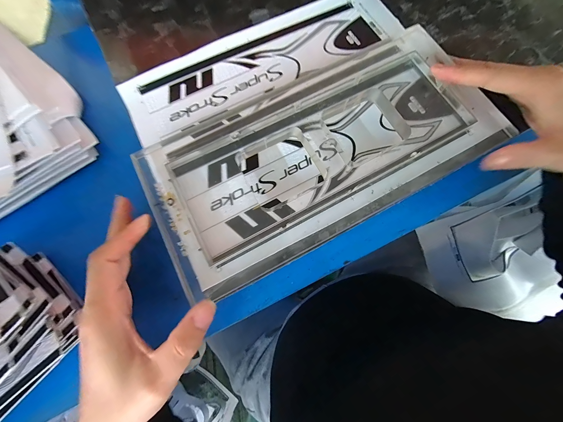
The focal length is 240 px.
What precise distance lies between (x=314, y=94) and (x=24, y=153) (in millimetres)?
288

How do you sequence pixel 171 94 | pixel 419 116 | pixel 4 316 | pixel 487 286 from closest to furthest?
pixel 4 316 → pixel 419 116 → pixel 171 94 → pixel 487 286

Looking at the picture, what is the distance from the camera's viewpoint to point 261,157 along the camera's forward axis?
0.785 feet

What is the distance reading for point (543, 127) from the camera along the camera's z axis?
0.20 meters

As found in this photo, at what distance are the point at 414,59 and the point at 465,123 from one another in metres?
0.08

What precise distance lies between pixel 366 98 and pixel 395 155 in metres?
0.07

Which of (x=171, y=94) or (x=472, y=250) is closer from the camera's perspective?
(x=171, y=94)

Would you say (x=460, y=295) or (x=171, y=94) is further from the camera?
(x=460, y=295)

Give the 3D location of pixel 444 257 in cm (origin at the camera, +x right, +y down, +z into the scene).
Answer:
(30.0, 8.5, 44.1)

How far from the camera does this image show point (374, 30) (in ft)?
0.93

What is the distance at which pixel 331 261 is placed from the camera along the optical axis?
235 mm

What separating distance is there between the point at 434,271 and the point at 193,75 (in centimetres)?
50.2

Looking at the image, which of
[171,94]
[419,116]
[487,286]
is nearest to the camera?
[419,116]

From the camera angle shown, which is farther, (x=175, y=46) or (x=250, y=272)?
(x=175, y=46)

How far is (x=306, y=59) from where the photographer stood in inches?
10.65

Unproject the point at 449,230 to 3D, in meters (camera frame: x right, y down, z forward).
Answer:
(0.309, 0.035, 0.442)

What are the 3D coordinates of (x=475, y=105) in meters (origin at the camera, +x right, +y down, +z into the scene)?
(0.186, -0.101, 0.230)

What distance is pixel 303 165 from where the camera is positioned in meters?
0.24

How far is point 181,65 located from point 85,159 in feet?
0.48

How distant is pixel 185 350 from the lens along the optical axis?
150 mm

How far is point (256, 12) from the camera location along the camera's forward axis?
11.68 inches

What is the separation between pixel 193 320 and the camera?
15.4cm

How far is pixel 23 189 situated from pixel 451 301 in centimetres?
60.9
